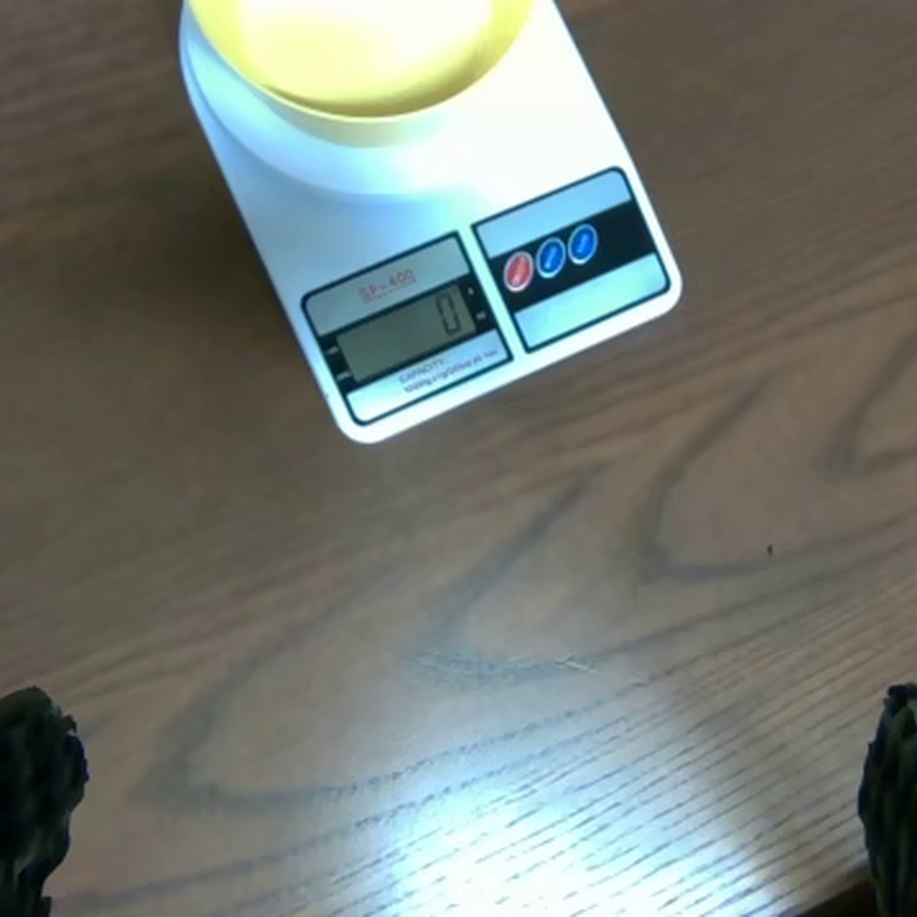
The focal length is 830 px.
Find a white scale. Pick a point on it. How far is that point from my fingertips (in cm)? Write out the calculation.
Where the fingertips would meet: pixel (472, 752), depth ~ 9.5 cm
White scale: pixel (464, 253), depth ~ 32.6 cm
Forward = object depth - fingertip depth = 32.6 - 9.5 = 23.1 cm
Right of the fingertips ~ -0.5 cm
Down from the fingertips ~ -11.5 cm
Total distance = sqrt(forward**2 + right**2 + down**2) = sqrt(23.1**2 + (-0.5)**2 + (-11.5)**2) = 25.8 cm
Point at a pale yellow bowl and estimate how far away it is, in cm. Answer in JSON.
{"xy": [357, 64], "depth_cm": 30.9}
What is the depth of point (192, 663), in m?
0.320
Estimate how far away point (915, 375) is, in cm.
36.2
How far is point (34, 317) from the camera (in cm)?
32.7
